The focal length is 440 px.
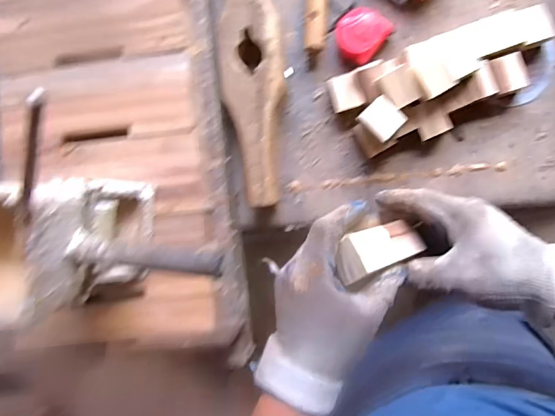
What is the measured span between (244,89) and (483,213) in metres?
0.341

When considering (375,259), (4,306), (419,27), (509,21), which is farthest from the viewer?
(419,27)

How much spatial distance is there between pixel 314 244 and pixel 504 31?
1.264 ft

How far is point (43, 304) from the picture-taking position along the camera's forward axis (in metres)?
0.394

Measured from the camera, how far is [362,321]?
1.215ft

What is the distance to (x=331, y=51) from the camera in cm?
59.2

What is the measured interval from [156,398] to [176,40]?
124.0cm

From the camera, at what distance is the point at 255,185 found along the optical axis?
0.569 metres

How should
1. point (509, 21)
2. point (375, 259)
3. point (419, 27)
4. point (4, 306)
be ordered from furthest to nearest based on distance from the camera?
point (419, 27)
point (509, 21)
point (4, 306)
point (375, 259)

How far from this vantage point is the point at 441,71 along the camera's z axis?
1.660 ft

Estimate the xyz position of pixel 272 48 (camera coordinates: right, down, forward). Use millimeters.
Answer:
(-5, -210, 560)

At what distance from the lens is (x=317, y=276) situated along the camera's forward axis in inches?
14.45

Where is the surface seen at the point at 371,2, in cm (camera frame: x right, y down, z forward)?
(13.3, -28.8, 57.8)

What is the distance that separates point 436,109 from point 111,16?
428 mm

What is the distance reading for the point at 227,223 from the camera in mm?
582

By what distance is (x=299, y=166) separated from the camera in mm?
615

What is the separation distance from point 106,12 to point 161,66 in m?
0.100

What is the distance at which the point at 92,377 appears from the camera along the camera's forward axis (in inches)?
60.94

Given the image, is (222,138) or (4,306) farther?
(222,138)

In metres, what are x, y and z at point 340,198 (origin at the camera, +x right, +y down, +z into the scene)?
(0.087, -0.015, 0.595)

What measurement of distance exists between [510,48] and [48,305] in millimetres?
573

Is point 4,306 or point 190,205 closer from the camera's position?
point 4,306

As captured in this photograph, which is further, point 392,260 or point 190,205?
point 190,205
